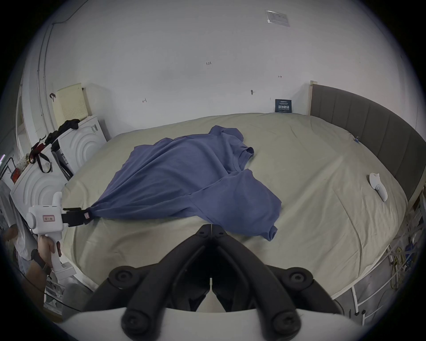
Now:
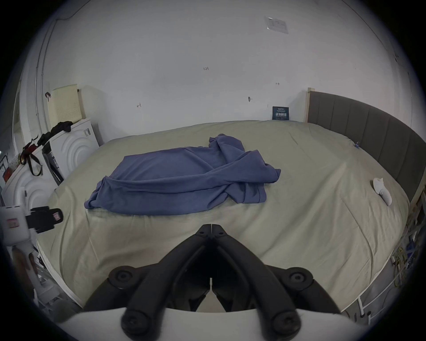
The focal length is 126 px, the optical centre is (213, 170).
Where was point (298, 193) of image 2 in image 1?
[290, 182]
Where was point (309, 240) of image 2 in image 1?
[297, 224]
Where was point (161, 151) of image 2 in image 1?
[168, 144]
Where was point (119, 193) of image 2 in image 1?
[131, 182]
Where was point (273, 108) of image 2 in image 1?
[276, 100]
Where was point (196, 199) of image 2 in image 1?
[200, 185]
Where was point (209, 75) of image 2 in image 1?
[212, 70]
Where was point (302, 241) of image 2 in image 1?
[290, 224]
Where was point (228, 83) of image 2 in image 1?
[231, 77]
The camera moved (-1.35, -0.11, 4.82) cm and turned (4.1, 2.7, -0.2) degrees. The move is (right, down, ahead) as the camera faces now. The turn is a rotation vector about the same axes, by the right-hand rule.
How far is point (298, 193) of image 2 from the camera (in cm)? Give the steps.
In image 1: (290, 182)
Lens distortion: too large to triangulate
Depth by eye ≈ 27.5 cm
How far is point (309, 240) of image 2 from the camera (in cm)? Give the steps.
In image 1: (297, 224)
Lens distortion: too large to triangulate
Depth by eye ≈ 17.1 cm
